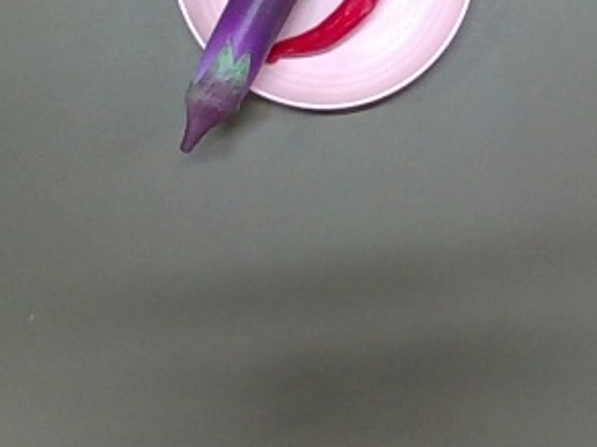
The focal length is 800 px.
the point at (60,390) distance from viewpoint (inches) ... 23.3
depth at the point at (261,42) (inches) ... 19.1
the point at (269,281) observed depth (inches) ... 22.3
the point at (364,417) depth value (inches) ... 22.6
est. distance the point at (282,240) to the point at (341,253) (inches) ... 1.7
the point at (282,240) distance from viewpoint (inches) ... 22.1
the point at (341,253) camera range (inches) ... 22.0
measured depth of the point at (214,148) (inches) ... 21.8
